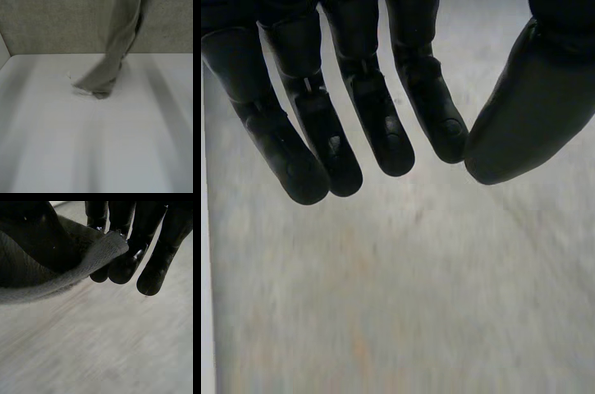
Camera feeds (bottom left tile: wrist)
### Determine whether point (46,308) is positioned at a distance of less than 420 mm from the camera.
nope

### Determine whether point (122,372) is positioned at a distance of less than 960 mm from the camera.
yep

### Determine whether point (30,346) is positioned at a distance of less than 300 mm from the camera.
nope

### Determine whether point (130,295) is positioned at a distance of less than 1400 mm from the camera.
yep

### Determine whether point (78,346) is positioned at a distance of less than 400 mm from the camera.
nope

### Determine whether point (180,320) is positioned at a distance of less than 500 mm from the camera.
nope

